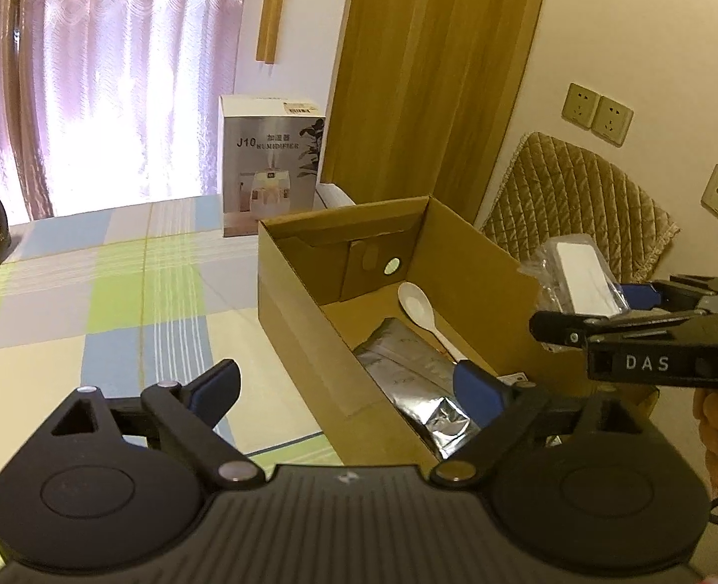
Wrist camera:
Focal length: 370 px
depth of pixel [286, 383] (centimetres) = 35.3
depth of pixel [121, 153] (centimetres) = 112.6
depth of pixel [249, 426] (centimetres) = 31.0
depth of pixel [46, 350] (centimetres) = 29.6
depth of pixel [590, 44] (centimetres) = 57.0
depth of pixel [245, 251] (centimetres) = 49.7
